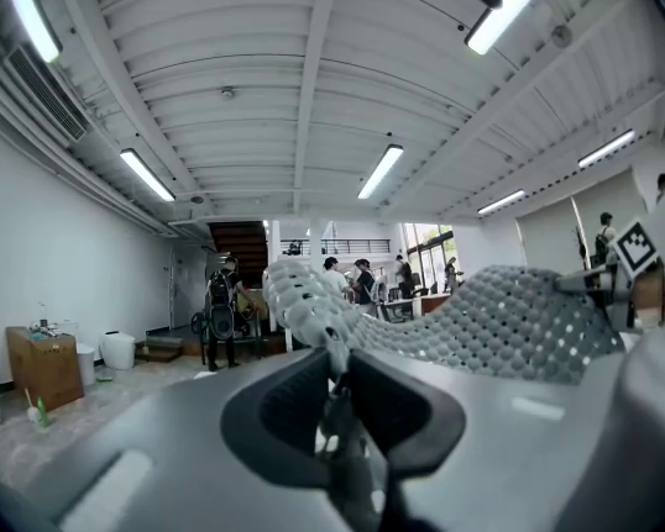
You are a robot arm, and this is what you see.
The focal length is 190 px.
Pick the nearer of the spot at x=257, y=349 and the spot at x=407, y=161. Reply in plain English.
It's the spot at x=407, y=161.
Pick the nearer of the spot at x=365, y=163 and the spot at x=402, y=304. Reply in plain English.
It's the spot at x=365, y=163.
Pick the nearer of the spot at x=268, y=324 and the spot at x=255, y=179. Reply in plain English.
It's the spot at x=255, y=179.
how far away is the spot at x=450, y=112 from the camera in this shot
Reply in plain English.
Roughly 1.46 meters from the viewpoint.
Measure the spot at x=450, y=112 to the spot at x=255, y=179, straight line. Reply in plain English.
2.75 meters
